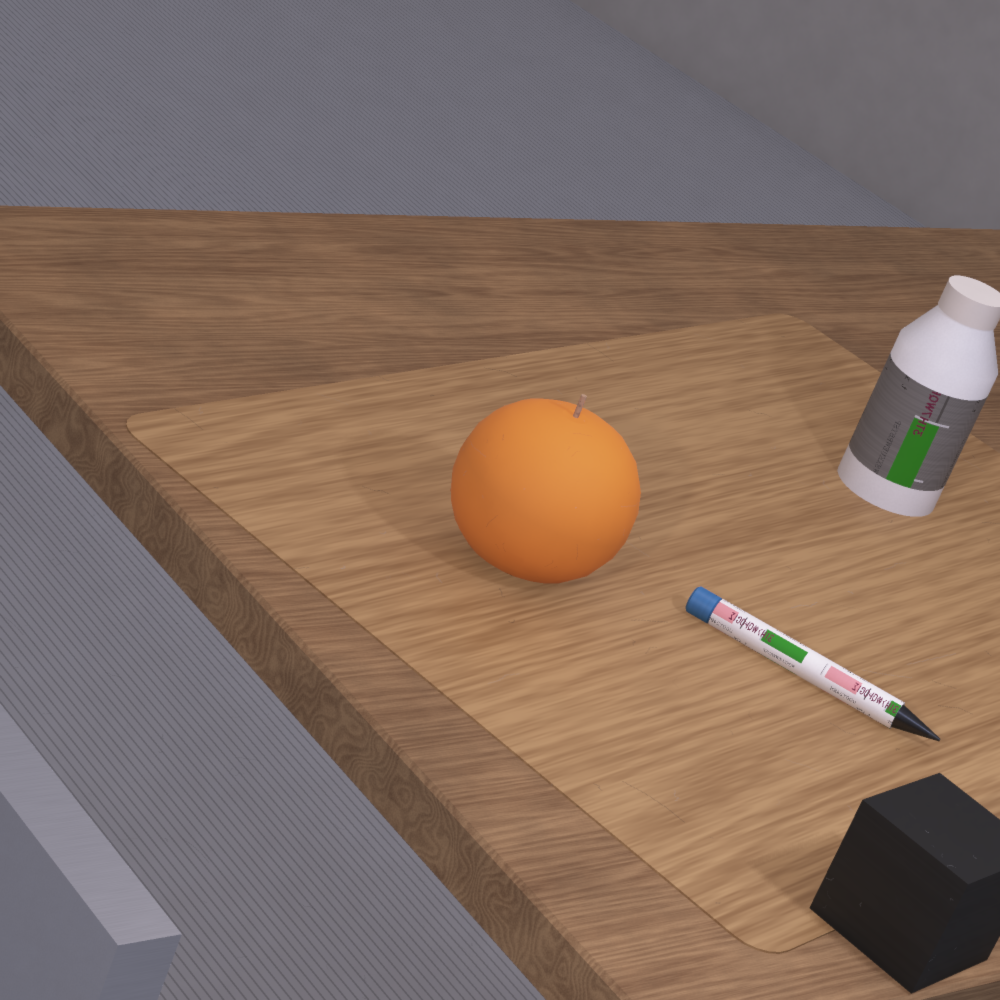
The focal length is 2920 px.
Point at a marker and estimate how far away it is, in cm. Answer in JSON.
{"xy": [805, 663], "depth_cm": 123.3}
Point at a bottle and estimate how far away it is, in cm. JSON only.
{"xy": [925, 402], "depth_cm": 139.5}
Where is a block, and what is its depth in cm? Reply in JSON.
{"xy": [917, 882], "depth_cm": 105.1}
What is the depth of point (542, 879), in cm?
104.2
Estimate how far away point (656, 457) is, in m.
1.382
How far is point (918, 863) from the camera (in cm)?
105.0
